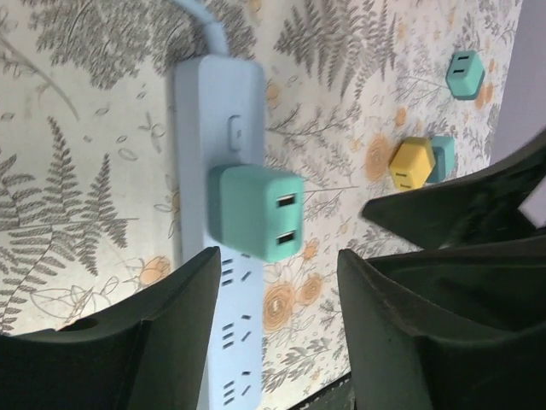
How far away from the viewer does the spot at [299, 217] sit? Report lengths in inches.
6.9
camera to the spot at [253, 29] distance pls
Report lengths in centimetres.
22.7
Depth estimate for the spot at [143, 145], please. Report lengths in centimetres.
19.3
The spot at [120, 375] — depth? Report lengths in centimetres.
6.1
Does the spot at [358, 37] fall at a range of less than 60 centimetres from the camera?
Yes
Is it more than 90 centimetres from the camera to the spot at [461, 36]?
No
